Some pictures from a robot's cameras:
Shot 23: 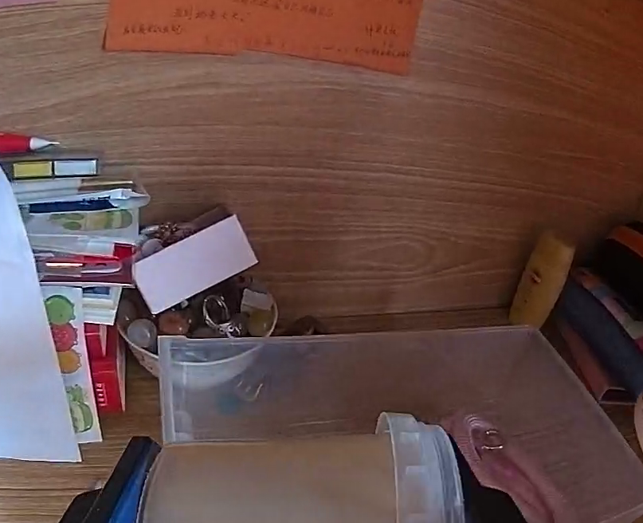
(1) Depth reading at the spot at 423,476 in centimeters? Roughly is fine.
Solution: 8 cm.
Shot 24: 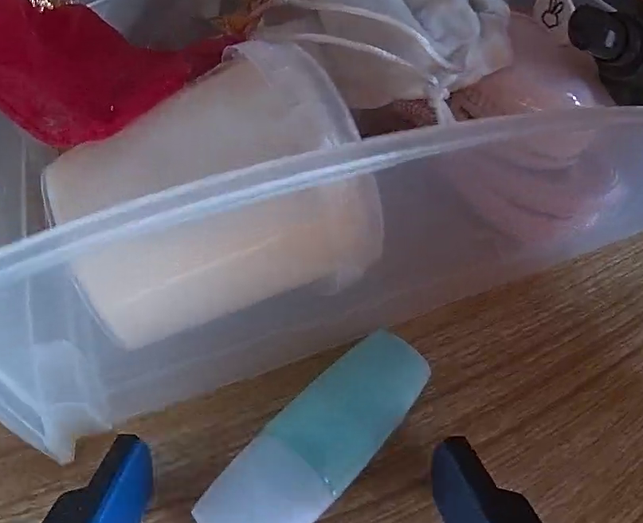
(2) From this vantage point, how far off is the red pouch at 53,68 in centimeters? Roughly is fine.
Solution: 9 cm.
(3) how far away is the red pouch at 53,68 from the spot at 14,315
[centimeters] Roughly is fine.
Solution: 6 cm.
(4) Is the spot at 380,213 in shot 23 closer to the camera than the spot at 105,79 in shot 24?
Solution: No.
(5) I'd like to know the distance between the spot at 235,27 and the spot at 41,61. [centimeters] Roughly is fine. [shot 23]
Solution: 12 cm.
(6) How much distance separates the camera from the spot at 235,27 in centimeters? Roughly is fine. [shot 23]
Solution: 28 cm.
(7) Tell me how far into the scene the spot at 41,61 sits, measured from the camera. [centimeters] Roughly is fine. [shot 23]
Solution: 25 cm.
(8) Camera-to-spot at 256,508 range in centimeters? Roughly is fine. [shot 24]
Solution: 10 cm.
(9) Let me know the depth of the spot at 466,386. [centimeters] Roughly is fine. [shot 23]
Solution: 34 cm.
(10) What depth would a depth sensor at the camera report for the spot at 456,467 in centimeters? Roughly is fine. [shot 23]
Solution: 9 cm.
